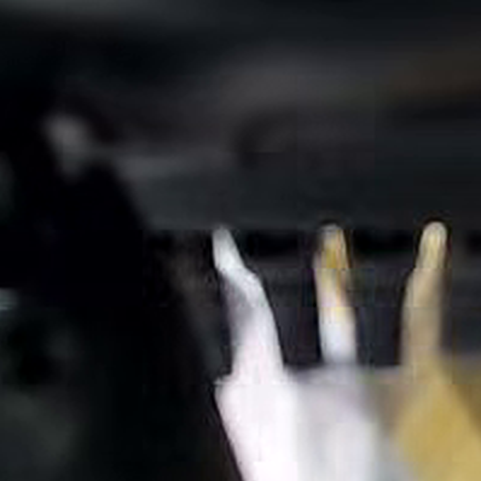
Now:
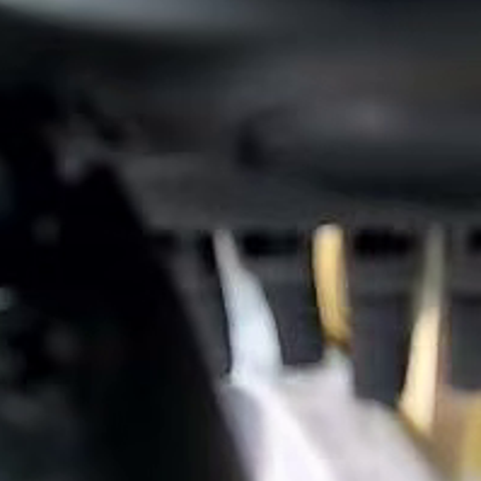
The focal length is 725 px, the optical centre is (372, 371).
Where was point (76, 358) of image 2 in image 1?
on the gripper
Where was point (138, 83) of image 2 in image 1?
on the gripper
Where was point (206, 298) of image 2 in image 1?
on the gripper
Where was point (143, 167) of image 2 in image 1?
on the gripper
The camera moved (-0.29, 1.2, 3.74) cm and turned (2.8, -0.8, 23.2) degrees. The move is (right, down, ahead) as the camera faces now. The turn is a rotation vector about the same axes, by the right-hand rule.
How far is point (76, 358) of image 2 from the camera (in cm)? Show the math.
In image 1: it moves with the camera, so can't triangulate
Estimated depth ≈ 5.6 cm
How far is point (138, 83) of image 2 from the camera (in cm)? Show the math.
In image 1: it moves with the camera, so can't triangulate
Estimated depth ≈ 5.0 cm
